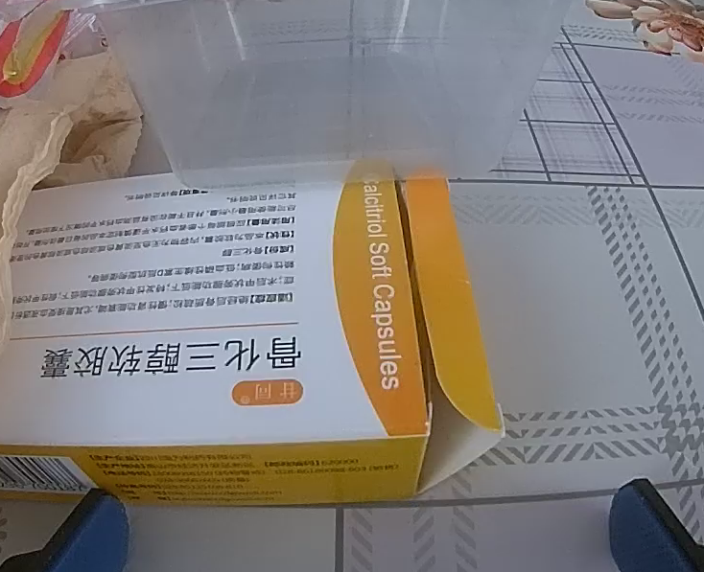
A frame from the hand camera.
Estimate the distance from the camera to the white-and-yellow medicine box seen at <219, 330>.
It's roughly 4.1 in from the lens.
camera distance: the spot at pixel <408, 125> less than the spot at pixel <613, 257>?
yes
Based on this photo, what's the distance between the spot at pixel <408, 125> and the white-and-yellow medicine box seen at <219, 330>?
approx 2.3 in
Which one is closer up, the spot at pixel <407, 390> or the spot at pixel <233, 163>?
The closer one is the spot at pixel <407, 390>.
how far away is the spot at pixel <520, 364> from the camera in this shot
Its depth is about 5.4 in.
What distance is the spot at pixel <239, 338> from the camera at?
It's 4.1 in away.
